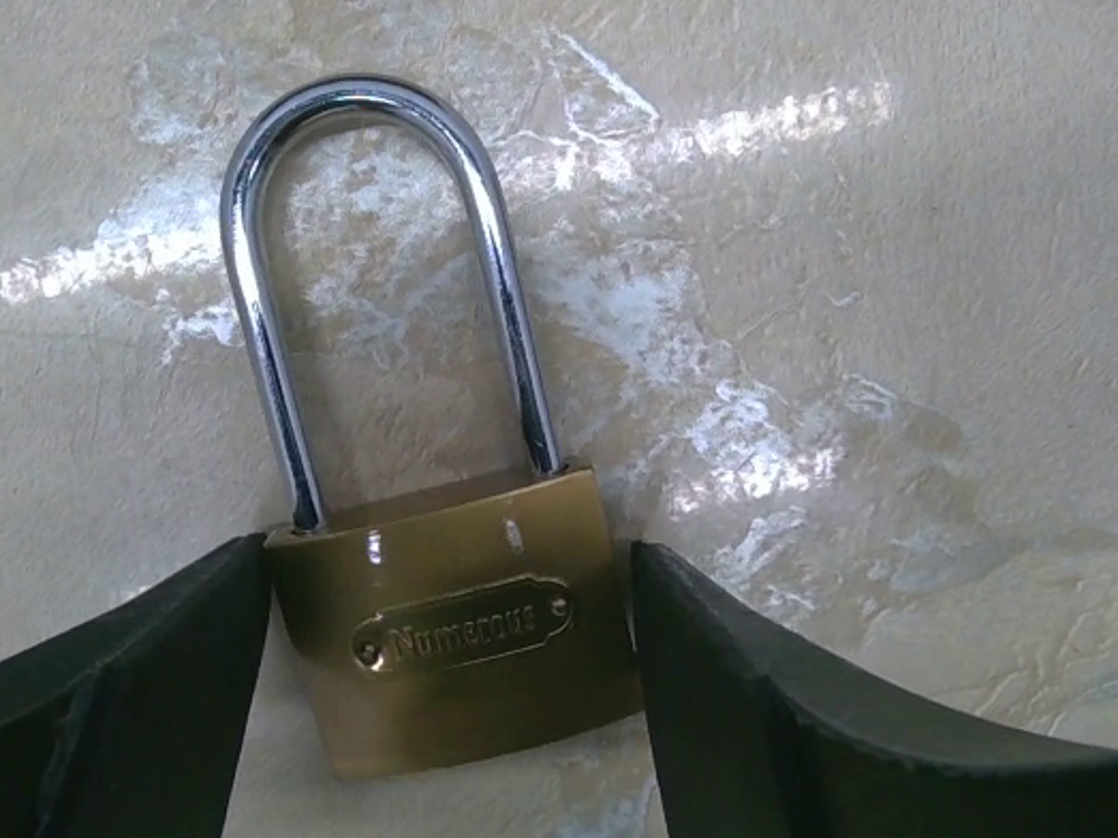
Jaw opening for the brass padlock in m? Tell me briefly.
Just about 0.047 meters.
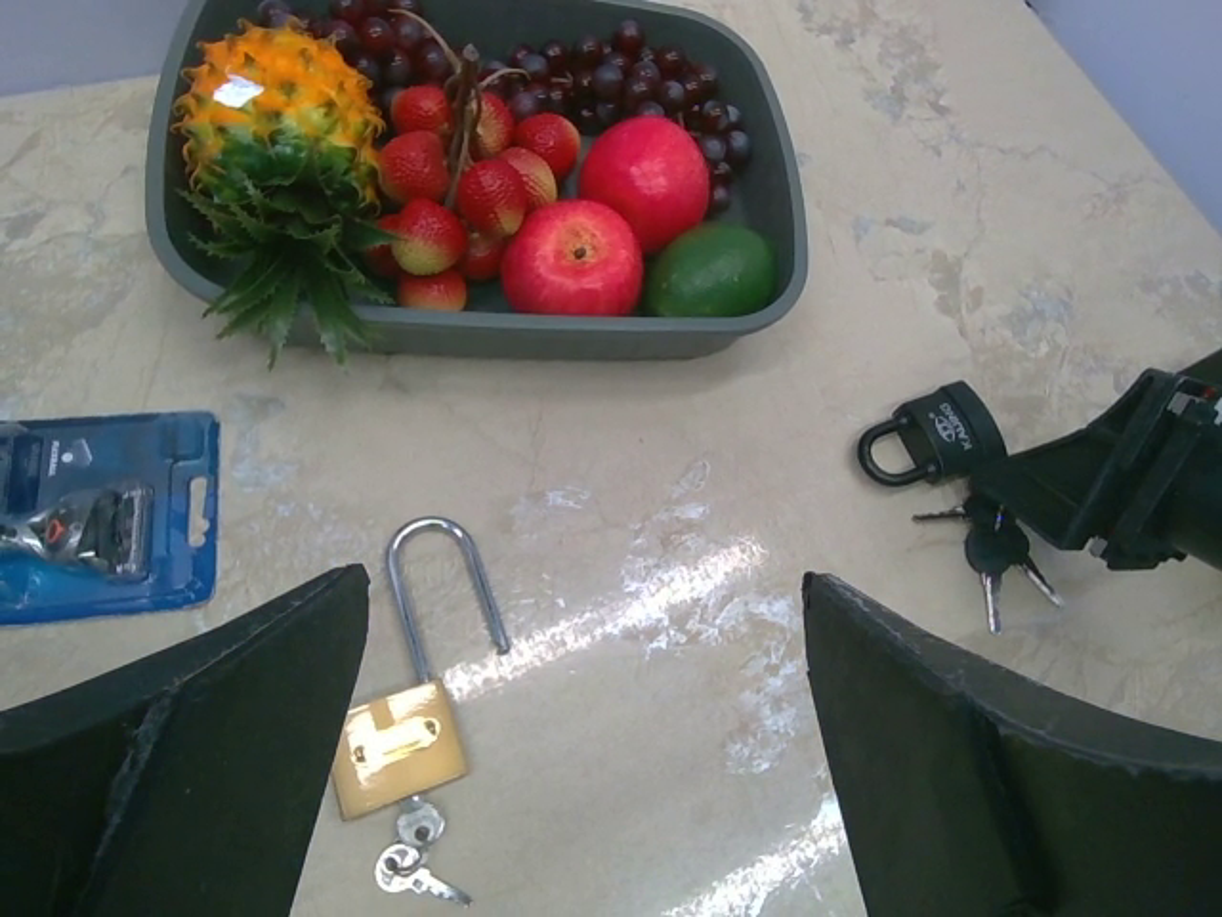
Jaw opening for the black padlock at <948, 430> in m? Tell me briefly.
Just about 0.050 meters.
